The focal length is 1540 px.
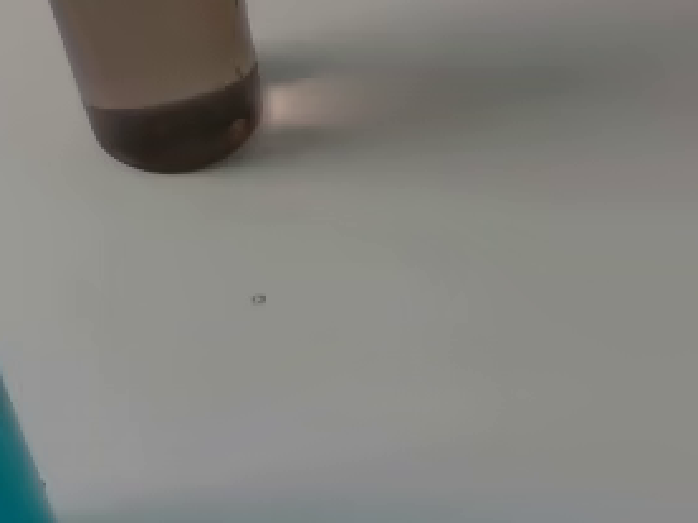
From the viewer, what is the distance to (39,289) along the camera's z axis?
489 mm

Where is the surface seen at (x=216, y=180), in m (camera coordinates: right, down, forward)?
(-0.044, -0.027, 0.515)

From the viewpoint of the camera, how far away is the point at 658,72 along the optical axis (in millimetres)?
535

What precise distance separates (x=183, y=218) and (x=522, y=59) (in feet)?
0.442

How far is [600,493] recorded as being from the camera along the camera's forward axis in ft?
1.408

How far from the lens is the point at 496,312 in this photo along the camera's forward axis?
0.473 m

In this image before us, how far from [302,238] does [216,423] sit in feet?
0.243

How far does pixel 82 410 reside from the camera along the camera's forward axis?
458 millimetres

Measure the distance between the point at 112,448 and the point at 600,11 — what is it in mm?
241

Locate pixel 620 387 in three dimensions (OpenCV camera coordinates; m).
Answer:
(0.080, 0.037, 0.452)

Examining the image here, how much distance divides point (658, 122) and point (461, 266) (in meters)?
0.092

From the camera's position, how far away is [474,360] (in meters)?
0.462

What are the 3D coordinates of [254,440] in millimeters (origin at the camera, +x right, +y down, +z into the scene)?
(-28, 52, 448)

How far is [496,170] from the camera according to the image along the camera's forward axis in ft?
1.675

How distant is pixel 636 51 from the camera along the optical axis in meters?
0.542

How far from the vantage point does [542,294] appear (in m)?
0.476

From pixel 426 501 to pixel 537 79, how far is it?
17.4cm

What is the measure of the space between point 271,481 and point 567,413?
88mm
